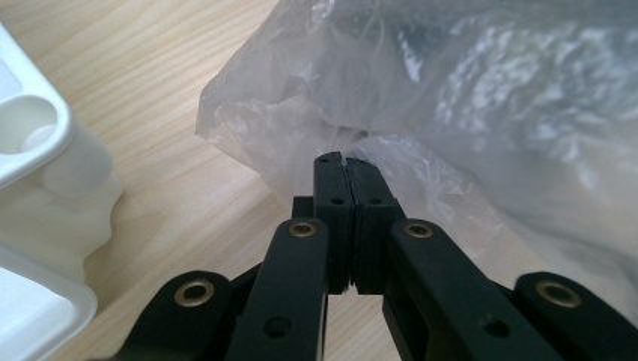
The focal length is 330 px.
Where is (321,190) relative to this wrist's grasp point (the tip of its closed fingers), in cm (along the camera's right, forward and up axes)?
(-0.9, -2.1, -0.1)

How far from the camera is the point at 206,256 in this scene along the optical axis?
144 mm

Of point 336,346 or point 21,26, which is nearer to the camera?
point 336,346

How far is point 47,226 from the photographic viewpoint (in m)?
0.10

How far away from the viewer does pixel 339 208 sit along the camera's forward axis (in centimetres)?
8.3

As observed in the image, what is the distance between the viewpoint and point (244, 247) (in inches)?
5.81

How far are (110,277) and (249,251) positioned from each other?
0.06 metres

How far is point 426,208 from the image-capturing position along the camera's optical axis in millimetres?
134

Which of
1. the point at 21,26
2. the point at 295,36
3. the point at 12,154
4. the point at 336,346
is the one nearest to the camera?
the point at 12,154

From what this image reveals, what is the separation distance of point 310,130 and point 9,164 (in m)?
0.10

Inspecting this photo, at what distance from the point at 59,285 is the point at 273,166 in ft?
0.28

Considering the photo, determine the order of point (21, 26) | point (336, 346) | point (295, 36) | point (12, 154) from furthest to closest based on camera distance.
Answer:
point (21, 26)
point (295, 36)
point (336, 346)
point (12, 154)

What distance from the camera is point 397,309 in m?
0.07

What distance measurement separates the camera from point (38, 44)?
6.92 inches

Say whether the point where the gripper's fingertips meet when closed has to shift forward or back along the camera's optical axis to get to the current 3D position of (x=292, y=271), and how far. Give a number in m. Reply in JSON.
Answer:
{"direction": "back", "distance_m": 0.048}

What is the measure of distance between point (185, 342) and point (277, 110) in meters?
0.11

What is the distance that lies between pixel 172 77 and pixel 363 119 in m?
0.11

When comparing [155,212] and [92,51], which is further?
[92,51]

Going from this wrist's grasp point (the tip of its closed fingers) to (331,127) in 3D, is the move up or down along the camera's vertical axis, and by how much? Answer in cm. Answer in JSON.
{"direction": "up", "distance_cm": 2.6}

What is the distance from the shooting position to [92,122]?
0.16 m

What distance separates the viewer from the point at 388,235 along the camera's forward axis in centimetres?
8.4

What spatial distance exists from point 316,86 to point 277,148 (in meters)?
0.03

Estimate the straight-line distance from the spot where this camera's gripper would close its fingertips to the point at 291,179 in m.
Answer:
0.04

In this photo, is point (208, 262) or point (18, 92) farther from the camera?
point (208, 262)

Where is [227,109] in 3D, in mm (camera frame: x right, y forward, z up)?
(-42, 149, 33)

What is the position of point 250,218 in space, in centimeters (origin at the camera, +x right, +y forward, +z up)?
(-3.2, 15.3, -1.8)

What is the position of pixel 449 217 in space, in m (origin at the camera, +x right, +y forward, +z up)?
(0.054, 0.136, -0.015)
